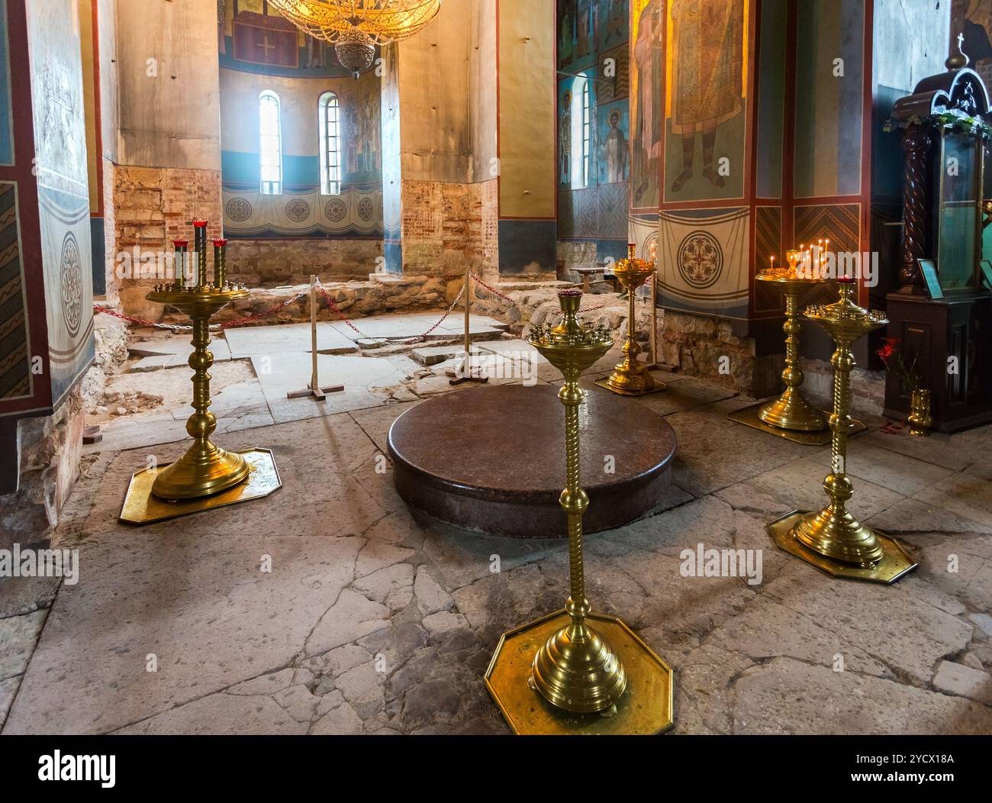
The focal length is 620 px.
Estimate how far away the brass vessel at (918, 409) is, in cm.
457.4
